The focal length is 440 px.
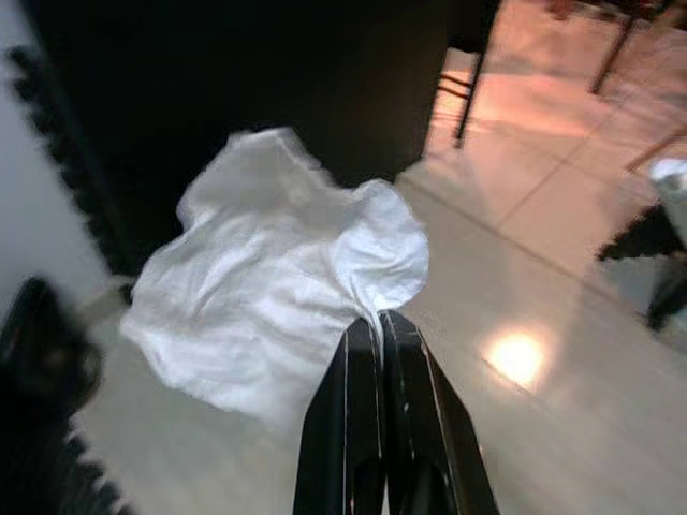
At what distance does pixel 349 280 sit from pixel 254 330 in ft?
0.097

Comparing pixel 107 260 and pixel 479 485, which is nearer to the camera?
pixel 479 485

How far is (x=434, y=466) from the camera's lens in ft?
0.214

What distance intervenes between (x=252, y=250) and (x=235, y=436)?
788mm

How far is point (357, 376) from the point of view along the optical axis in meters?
0.080

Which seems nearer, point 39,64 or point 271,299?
point 271,299

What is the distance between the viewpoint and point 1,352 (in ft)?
2.098

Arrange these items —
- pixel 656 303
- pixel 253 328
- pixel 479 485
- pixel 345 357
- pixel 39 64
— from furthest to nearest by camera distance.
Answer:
pixel 656 303, pixel 39 64, pixel 253 328, pixel 345 357, pixel 479 485

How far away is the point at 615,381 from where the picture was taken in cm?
95.2

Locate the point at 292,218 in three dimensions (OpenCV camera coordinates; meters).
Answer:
(-0.017, -0.011, 0.135)

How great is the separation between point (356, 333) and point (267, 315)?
0.035m

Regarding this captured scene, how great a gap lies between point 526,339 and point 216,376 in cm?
100.0

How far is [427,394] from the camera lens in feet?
0.245

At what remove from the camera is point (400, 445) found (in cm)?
6.8

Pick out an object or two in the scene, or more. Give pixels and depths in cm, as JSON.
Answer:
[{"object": "crumpled white tissue", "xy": [274, 268], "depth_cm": 12.7}]

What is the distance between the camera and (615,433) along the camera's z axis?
880mm

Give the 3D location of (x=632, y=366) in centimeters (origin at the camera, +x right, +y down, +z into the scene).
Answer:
(63.8, 25.2, 98.0)

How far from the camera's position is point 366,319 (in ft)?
0.341
